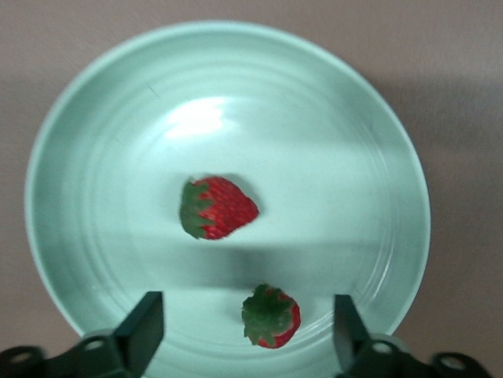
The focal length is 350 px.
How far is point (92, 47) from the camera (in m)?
0.176
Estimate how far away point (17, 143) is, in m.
0.191
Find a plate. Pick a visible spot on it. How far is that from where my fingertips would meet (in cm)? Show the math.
Where the fingertips would meet: at (248, 318), depth ≈ 16.4 cm
Plate: at (89, 130), depth ≈ 17.1 cm
Ahead = object depth - fingertip depth = 17.1 - 16.4 = 0.7 cm
Right of the fingertips ≈ -8.0 cm
Down from the fingertips ≈ -9.1 cm
Distance = √(ahead² + right² + down²) = √(0.7² + (-8.0)² + (-9.1)²) = 12.1 cm
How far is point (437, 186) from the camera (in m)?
0.183
